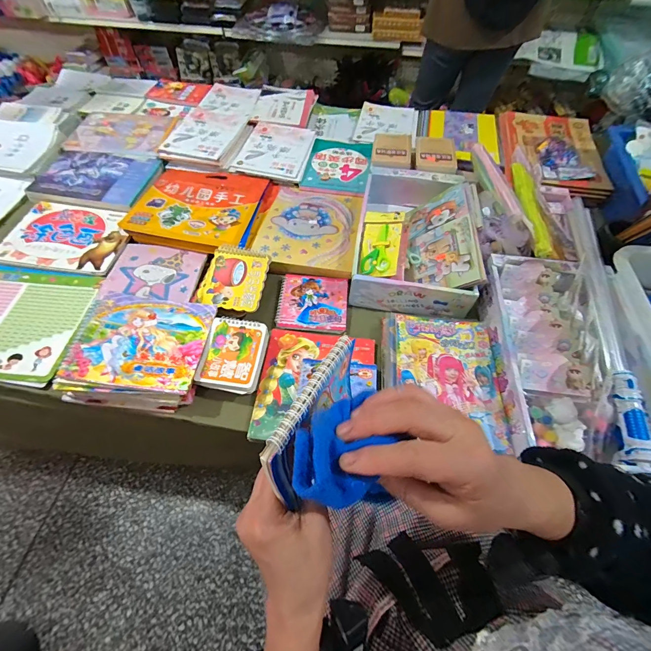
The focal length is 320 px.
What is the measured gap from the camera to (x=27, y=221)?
81.7 cm

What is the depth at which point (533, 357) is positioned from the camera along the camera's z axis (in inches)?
21.81

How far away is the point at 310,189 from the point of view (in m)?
0.885

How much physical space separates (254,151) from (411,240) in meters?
0.534

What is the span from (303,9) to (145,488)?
2.127m

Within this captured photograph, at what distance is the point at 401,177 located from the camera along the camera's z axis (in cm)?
85.5

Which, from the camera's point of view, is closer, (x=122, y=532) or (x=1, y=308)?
(x=1, y=308)

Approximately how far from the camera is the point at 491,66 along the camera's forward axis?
1280mm

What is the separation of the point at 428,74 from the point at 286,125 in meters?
0.783

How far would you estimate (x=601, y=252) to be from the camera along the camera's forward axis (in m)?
0.648

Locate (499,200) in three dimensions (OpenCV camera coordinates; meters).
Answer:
(0.411, -0.295, 0.764)

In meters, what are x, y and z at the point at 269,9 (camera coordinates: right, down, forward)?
(-0.263, -1.482, 1.520)

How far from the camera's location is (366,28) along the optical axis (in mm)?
1526

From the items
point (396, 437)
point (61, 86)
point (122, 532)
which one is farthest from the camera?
point (61, 86)

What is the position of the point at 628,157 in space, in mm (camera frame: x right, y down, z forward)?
(788, -437, 842)

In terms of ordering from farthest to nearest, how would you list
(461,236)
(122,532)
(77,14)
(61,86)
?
(77,14)
(61,86)
(122,532)
(461,236)

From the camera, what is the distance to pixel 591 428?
51.7 cm

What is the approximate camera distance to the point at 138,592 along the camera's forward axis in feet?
2.835

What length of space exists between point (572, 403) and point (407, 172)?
2.136 ft

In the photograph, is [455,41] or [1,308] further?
[455,41]

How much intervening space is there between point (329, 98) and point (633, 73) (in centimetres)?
136.7

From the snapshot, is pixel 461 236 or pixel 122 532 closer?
pixel 461 236

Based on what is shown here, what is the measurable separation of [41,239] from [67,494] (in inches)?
29.58
